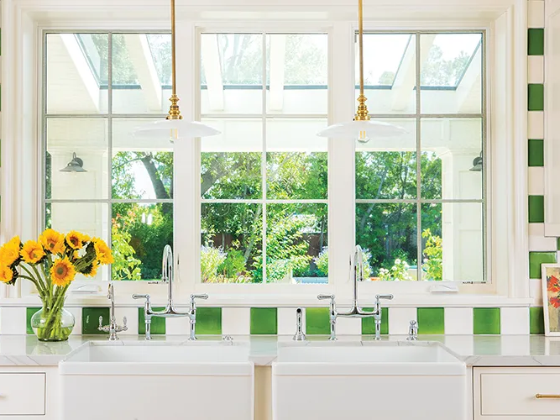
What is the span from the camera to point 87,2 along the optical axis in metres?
2.62

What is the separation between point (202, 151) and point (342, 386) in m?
1.25

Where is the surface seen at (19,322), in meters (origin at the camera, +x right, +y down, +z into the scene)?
(-1.11, 0.48, 2.59)

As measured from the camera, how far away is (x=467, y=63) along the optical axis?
2.81m

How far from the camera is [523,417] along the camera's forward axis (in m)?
2.10

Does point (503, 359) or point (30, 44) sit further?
point (30, 44)

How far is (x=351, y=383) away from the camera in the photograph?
2.04 m

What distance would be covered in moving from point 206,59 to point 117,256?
0.98 meters

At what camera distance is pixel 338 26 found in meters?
2.74

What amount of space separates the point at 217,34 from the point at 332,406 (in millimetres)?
1690

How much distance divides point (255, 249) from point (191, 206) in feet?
1.15

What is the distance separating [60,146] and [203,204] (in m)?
0.70

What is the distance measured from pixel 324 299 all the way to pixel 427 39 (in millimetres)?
1268

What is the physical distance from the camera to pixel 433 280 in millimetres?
2769

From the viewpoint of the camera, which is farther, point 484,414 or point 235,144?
point 235,144

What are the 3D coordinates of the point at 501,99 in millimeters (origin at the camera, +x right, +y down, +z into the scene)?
(965, -481, 2684)

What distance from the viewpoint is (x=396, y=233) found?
2.77 meters

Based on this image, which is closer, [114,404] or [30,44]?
[114,404]

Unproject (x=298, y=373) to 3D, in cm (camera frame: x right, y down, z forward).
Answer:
(6, 54, 203)

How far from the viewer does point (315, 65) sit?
9.17ft

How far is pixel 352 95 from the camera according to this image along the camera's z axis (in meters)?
2.74
